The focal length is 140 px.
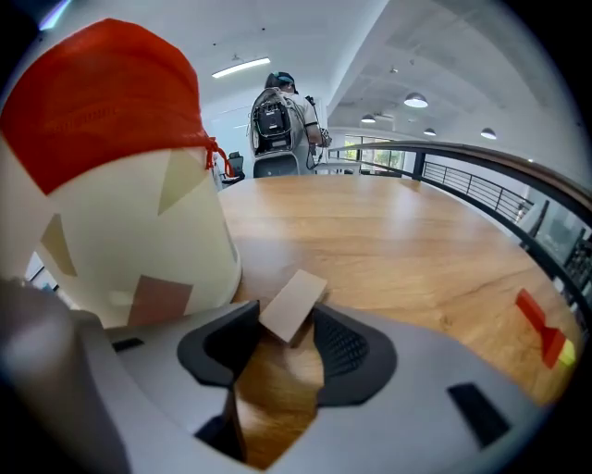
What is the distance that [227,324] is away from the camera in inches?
2.41

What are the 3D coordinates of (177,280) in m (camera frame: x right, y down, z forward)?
(-0.067, 0.026, 0.069)

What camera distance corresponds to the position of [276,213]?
0.288 m

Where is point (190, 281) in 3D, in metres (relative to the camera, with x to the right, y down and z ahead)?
(-0.063, 0.029, 0.077)

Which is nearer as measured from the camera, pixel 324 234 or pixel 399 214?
pixel 324 234

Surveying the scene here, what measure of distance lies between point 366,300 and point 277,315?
79 mm

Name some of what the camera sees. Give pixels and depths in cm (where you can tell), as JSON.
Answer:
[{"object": "red block", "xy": [531, 315]}, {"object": "beige block", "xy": [294, 303], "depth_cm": 11.2}, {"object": "container", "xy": [139, 222]}]

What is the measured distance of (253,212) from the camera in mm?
305

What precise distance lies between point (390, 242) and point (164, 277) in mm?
241

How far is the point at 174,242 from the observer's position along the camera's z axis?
0.215 feet

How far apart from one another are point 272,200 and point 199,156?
295 millimetres

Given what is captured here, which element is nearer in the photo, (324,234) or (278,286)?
(278,286)

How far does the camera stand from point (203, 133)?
78mm

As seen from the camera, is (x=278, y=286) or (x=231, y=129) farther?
(x=231, y=129)

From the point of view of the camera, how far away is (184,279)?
7.3cm

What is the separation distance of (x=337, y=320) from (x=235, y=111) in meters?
4.536

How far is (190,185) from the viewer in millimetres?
72

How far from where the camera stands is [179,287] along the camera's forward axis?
0.070 m
